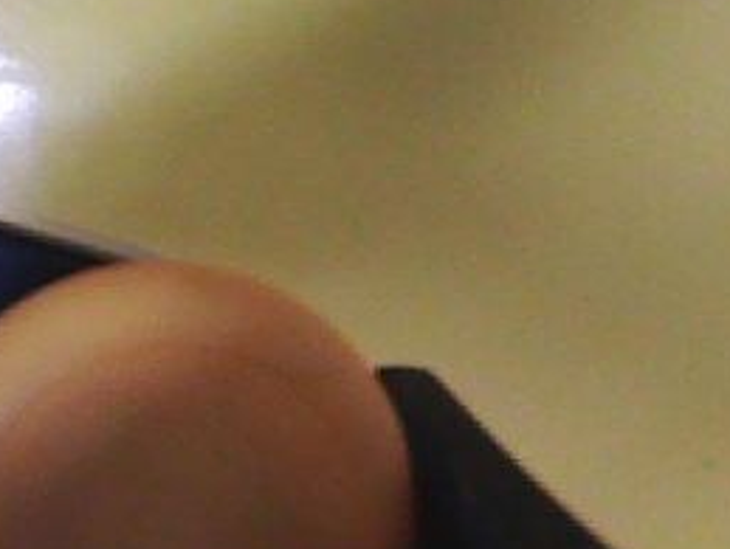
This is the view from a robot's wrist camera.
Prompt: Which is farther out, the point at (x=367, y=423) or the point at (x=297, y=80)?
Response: the point at (x=297, y=80)

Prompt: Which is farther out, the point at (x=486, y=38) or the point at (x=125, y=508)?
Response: the point at (x=486, y=38)

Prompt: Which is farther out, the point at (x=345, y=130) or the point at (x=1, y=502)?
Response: the point at (x=345, y=130)

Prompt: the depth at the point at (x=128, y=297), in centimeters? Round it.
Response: 10 centimeters

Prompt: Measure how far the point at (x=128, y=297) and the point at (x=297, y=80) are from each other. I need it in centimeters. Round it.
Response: 13 centimeters

